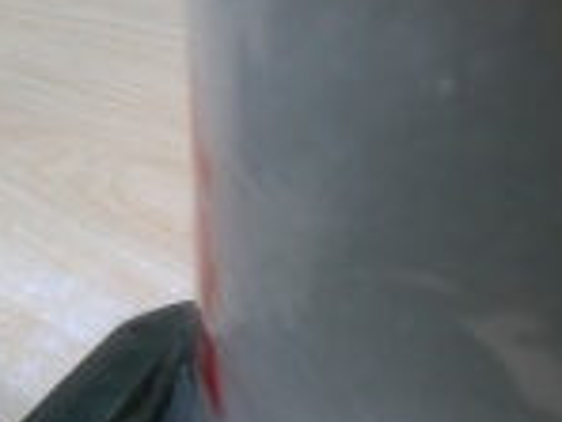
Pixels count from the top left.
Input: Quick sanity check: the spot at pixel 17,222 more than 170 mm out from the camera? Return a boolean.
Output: true
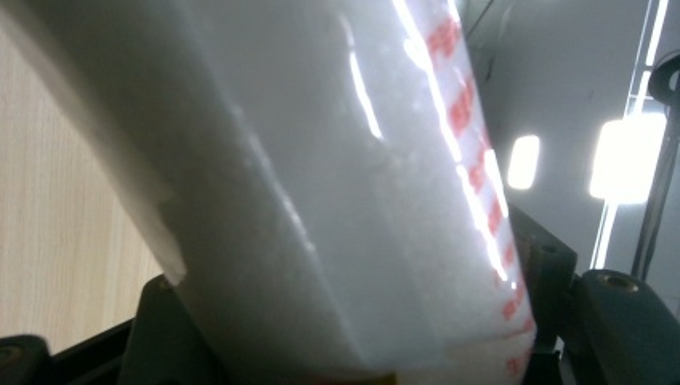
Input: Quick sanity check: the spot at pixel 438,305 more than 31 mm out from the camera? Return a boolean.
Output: true
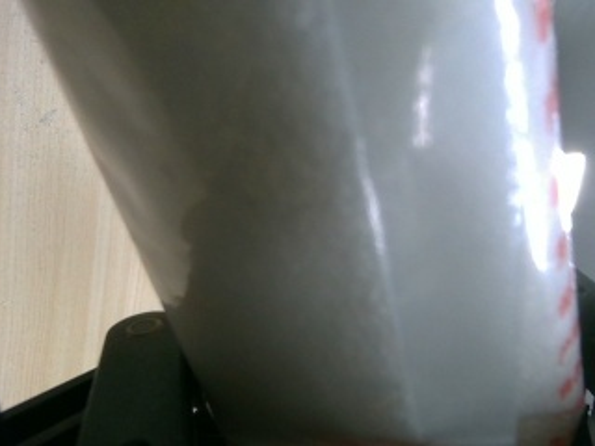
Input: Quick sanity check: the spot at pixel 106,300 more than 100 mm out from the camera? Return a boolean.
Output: true
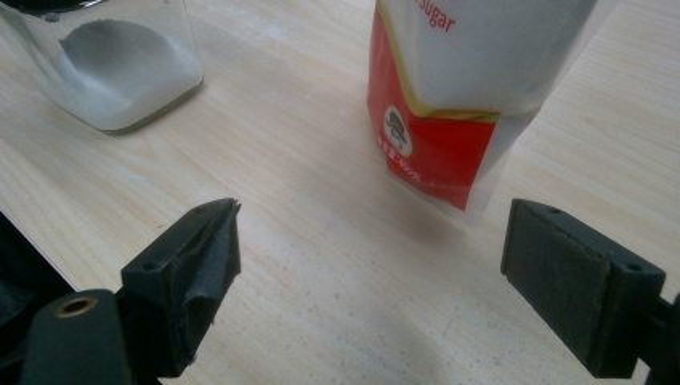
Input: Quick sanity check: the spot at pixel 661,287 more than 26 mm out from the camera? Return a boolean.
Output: true
